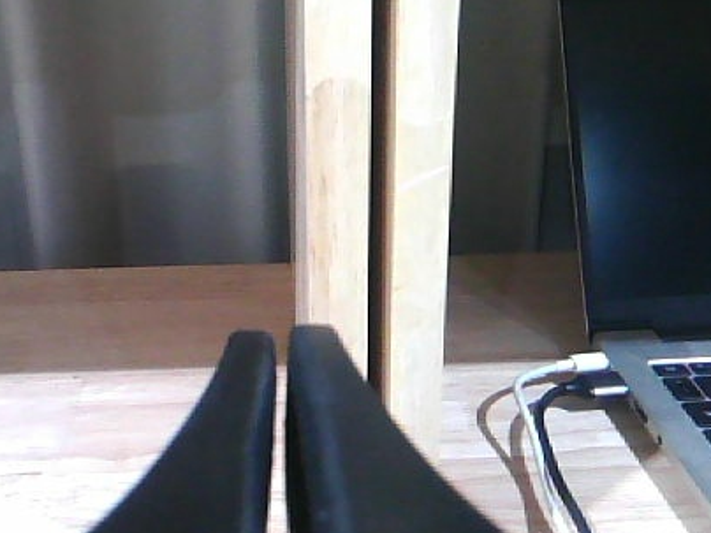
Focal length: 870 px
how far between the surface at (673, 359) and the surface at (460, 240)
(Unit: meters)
0.211
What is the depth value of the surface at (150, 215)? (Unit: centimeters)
62.3
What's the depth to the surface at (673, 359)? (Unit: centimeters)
46.1
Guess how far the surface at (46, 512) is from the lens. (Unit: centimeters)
37.3
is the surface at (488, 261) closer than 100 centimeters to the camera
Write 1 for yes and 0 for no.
1
